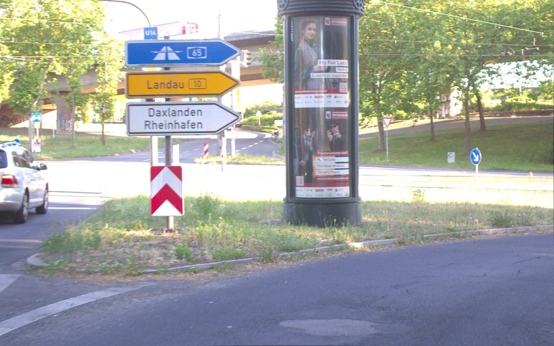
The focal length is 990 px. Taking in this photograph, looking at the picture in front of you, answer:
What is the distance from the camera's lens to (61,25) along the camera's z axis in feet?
253

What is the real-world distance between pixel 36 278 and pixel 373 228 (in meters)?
7.77

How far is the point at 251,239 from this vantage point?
1450 cm

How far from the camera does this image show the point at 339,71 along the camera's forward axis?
18.6 meters

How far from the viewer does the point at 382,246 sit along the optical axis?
1632 centimetres

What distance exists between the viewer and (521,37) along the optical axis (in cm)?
6155

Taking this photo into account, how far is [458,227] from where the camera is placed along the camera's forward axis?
1965 centimetres

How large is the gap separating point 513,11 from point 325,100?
47169 mm

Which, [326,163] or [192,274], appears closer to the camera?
[192,274]

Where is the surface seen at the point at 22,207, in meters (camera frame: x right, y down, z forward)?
(-4.55, 0.68, 17.80)

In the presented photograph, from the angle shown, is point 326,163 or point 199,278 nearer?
point 199,278

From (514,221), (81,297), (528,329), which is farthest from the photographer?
(514,221)

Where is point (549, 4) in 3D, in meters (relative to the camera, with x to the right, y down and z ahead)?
(18.07, -10.81, 65.23)

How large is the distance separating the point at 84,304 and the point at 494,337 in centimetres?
399

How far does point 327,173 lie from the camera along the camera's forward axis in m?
18.6

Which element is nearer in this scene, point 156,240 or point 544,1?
point 156,240

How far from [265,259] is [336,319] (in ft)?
13.4

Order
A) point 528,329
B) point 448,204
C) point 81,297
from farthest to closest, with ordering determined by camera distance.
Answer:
point 448,204 > point 81,297 > point 528,329

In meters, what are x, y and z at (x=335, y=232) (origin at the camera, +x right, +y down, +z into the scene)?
(1.04, 1.08, 17.08)

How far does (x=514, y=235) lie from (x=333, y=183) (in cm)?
400

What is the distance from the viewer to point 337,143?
61.0 ft

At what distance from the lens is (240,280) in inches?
481

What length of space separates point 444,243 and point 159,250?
6.43 m
